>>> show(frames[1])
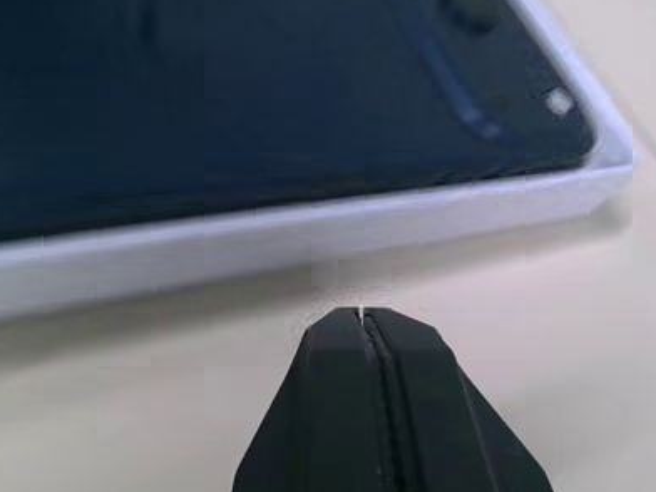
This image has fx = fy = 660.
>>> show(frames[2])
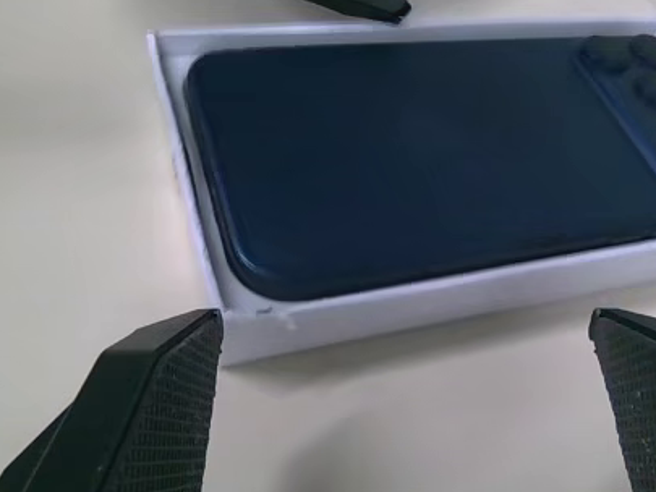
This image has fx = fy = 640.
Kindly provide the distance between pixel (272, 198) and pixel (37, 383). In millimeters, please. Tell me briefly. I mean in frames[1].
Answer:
My estimate is 53 millimeters.
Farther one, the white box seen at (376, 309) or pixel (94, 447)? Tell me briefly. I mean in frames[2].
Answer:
The white box seen at (376, 309) is further away.
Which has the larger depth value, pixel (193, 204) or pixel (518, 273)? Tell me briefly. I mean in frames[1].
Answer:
Pixel (518, 273), by depth.
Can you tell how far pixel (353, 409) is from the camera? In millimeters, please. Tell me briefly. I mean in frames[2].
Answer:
The depth is 144 millimeters.
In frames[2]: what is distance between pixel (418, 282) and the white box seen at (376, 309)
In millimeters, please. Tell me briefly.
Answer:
The distance is about 11 millimeters.
